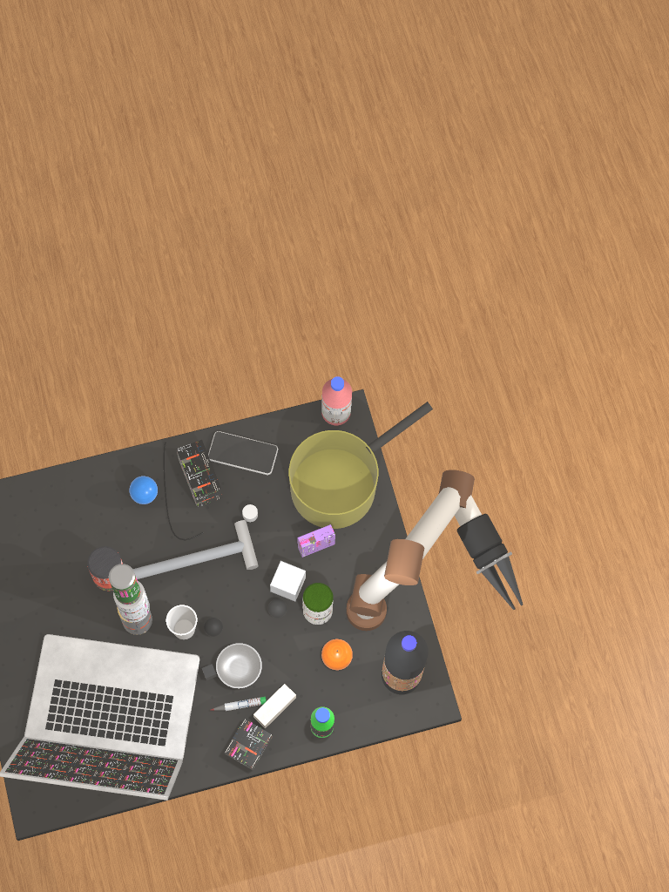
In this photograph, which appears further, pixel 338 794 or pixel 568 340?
pixel 568 340

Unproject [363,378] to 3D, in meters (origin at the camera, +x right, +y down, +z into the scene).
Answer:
(0.083, -0.193, 4.919)

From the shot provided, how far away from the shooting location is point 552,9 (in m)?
5.346

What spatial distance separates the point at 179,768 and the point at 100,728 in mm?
201

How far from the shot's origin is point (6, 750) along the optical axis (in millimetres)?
3725

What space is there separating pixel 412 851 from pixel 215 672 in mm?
1015

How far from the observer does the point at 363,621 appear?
3.798m

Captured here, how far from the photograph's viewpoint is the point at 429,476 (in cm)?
482.2

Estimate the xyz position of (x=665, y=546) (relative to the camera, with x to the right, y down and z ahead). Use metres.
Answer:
(0.918, 0.279, 4.764)

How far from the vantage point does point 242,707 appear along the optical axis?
3754 millimetres

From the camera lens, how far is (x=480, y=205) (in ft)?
16.773

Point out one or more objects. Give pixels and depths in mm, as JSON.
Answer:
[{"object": "pot", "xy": [339, 474], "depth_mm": 3946}]

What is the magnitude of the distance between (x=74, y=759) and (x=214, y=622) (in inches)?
16.67

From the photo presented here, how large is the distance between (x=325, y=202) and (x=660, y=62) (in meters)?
1.142

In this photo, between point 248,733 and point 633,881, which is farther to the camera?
point 633,881

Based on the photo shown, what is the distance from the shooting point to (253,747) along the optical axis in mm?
3706

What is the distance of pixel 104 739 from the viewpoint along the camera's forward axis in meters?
3.725

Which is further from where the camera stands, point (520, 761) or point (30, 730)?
point (520, 761)
